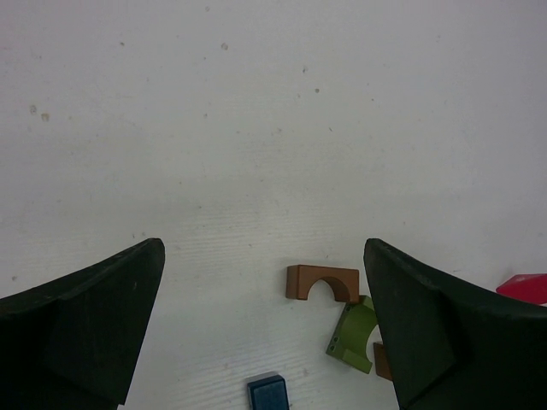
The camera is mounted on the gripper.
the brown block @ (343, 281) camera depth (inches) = 12
